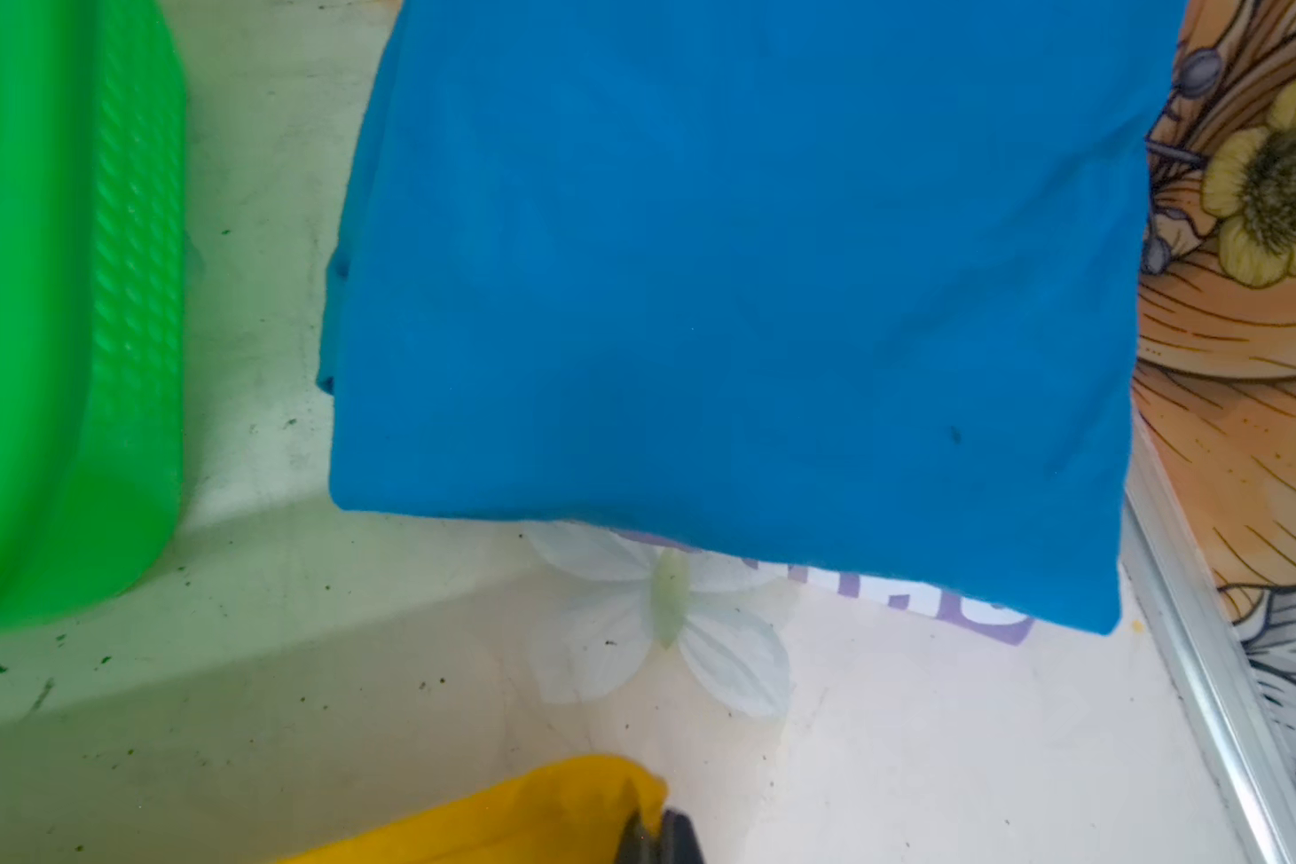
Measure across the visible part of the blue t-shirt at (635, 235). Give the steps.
True size ~ 25.0 cm
Edge pixels: (346, 201), (1136, 294)
Size in the image = sqrt((1136 - 346)**2 + (294 - 201)**2) = 795 px
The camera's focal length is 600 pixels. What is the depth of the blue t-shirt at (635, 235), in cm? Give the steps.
Distance from the camera = focal length * true size / size in the image = 600 * 25.0 / 795 = 18.9 cm
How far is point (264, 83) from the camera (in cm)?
21.2
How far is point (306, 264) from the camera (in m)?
0.20
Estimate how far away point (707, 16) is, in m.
0.19
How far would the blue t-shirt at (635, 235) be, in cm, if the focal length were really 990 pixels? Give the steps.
Distance from the camera = focal length * true size / size in the image = 990 * 25.0 / 795 = 31.1 cm
